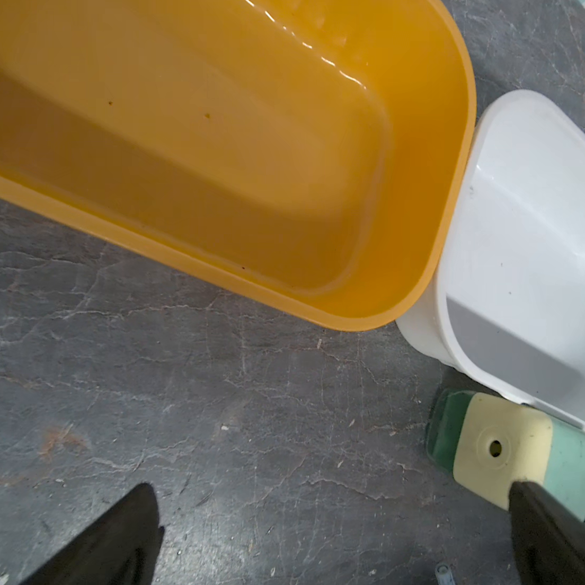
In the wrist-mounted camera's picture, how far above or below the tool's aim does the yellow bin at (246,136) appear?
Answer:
0.08 metres up
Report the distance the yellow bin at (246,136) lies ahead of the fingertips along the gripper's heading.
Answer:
0.15 metres
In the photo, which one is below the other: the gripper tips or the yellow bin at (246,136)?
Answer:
the gripper tips
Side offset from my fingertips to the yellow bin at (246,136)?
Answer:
0.05 metres to the left
